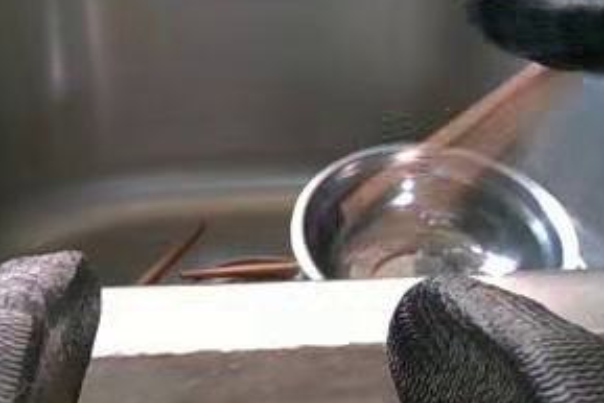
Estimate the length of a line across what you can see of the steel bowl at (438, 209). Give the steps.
True size ≈ 15.6 cm
Edge pixels: (292, 214), (560, 206)
Size in the image = √((560 - 292)² + (214 - 206)²) = 268 px
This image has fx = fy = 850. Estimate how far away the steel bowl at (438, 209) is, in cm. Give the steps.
Depth = focal length × true size / size in the image = 850 × 15.6 / 268 = 49.5 cm
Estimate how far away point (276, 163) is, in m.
0.635
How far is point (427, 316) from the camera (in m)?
0.098
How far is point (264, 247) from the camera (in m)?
0.589
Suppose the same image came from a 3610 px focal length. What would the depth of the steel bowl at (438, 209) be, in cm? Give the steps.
Depth = focal length × true size / size in the image = 3610 × 15.6 / 268 = 210.1 cm
